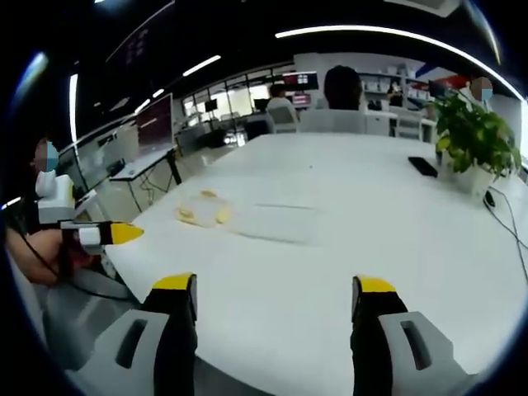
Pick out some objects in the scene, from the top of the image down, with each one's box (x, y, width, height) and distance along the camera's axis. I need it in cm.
black computer monitor: [282, 72, 37, 20], 266.0 cm
black computer monitor: [291, 94, 20, 13], 283.2 cm
black computer monitor: [205, 99, 13, 13], 405.2 cm
black computer monitor: [254, 99, 15, 12], 457.8 cm
white office chair: [267, 106, 32, 28], 229.7 cm
white office chair: [299, 109, 67, 25], 104.5 cm
clear plastic bag: [176, 191, 53, 37], 44.4 cm

